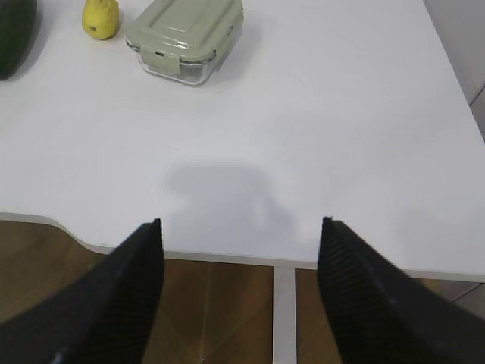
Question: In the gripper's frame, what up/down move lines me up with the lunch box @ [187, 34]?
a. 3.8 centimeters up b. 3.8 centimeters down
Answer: a

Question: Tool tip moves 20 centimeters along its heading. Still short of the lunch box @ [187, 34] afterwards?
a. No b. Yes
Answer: b

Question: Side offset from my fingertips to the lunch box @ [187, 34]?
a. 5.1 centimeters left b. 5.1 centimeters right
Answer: a

